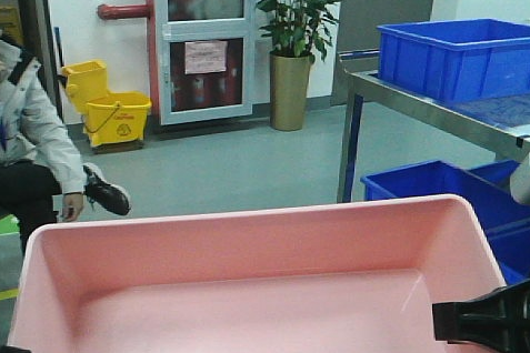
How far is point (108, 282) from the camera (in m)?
0.466
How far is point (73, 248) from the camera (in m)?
0.419
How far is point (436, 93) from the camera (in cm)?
155.8
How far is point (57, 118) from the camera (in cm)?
191.7
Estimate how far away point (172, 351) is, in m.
0.446
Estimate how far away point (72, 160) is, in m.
1.865
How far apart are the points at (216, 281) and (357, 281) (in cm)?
12.2
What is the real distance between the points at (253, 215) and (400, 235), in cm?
12.5
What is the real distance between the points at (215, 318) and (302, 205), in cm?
13.0
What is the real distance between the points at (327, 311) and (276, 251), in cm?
7.0
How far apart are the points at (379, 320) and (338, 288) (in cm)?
4.3
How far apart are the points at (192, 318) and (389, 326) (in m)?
0.163
